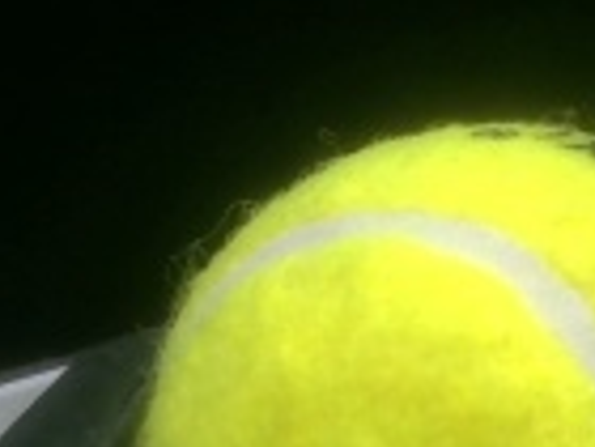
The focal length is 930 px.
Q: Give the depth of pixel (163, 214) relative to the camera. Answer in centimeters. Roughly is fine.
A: Somewhere near 101 centimeters.
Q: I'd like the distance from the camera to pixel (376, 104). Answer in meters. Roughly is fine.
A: I'd estimate 1.04 meters.
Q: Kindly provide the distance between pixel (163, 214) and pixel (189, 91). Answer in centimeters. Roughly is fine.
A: It's about 14 centimeters.
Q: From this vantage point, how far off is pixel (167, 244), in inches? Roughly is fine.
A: 41 inches or so.
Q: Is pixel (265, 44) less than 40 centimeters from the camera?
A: nope
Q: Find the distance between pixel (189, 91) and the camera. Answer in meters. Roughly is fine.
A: The camera is 0.95 meters from pixel (189, 91).
